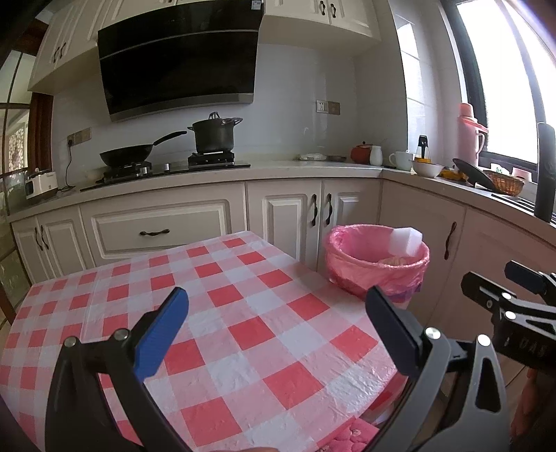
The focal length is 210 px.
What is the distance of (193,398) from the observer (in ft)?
0.60

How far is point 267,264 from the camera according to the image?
19.81 inches

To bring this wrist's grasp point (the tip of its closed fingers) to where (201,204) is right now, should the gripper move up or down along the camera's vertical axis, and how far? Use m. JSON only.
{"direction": "up", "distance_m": 0.121}

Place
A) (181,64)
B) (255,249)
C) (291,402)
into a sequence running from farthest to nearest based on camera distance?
(181,64) > (255,249) > (291,402)

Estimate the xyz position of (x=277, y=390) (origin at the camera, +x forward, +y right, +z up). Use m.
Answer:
(0.206, 0.000, -0.197)

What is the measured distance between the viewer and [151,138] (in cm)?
106.5

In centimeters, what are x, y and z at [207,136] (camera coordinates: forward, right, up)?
(85.7, -31.0, 41.2)

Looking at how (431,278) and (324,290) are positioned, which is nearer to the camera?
(324,290)

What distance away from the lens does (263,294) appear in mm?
394

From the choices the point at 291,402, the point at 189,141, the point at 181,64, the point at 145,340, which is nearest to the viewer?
the point at 145,340

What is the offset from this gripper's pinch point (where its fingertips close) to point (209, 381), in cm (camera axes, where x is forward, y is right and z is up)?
(8.2, -8.6, -16.0)

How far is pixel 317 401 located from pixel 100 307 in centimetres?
43.1

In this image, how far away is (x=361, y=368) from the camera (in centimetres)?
22.7

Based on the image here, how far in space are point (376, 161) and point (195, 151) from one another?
103.2 cm

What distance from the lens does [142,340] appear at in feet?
0.21

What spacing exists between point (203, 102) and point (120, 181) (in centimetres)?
66.8

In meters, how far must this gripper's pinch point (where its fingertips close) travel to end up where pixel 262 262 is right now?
0.39

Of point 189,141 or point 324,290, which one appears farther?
point 189,141

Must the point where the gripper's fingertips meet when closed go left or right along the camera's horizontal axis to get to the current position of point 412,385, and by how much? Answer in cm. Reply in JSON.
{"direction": "right", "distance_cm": 4.3}

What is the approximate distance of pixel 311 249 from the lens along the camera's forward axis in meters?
0.90

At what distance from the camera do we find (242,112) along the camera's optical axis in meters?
1.14

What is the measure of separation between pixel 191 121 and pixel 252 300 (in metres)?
1.15

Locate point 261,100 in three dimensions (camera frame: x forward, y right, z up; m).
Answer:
(1.138, -0.094, 0.782)

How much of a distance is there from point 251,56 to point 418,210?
1071 millimetres

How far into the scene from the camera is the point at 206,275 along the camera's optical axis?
0.45 metres

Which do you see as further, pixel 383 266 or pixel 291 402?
pixel 383 266

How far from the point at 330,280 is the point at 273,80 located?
1235mm
